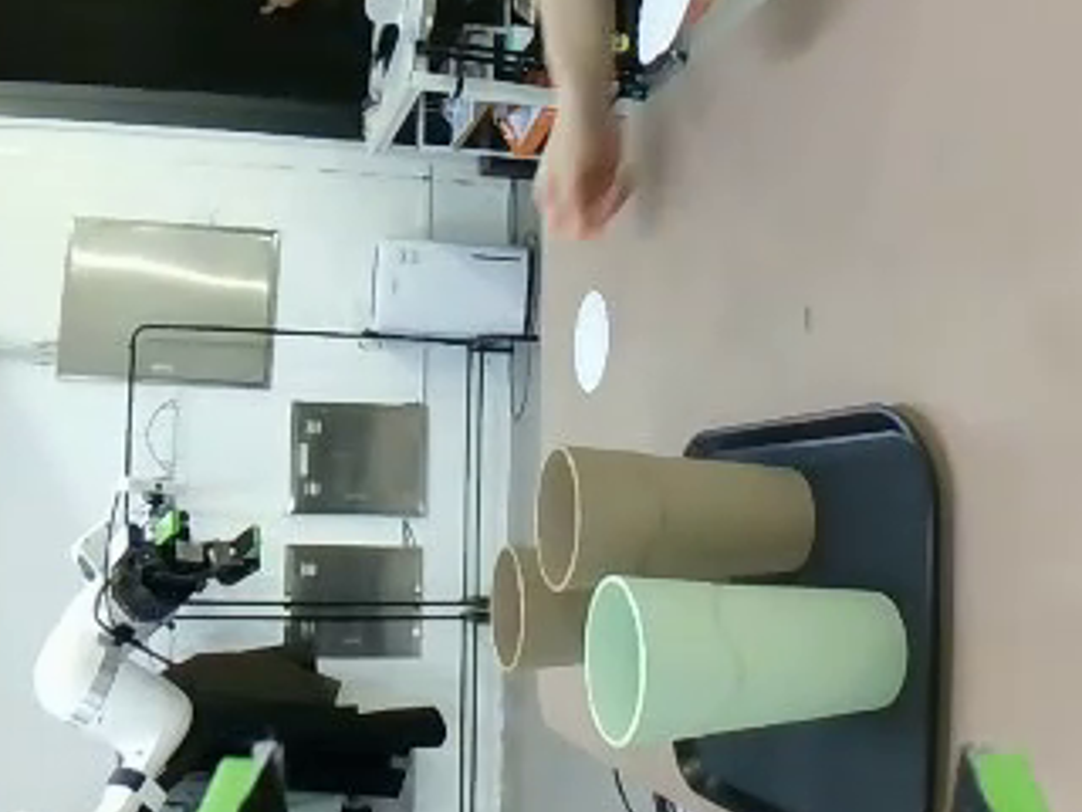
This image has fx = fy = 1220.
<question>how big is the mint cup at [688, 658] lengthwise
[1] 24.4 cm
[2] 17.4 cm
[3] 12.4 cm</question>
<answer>2</answer>
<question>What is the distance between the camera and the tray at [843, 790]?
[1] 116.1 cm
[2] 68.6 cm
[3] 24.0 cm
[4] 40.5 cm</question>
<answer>2</answer>
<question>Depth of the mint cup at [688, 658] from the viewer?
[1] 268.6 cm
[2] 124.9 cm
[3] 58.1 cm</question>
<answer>3</answer>
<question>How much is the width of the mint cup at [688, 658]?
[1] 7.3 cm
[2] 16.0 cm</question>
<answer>1</answer>
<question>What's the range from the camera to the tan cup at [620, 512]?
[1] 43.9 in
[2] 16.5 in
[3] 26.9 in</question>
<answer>3</answer>
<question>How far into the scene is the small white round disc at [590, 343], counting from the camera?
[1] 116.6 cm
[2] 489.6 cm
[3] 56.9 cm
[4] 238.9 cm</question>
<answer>1</answer>
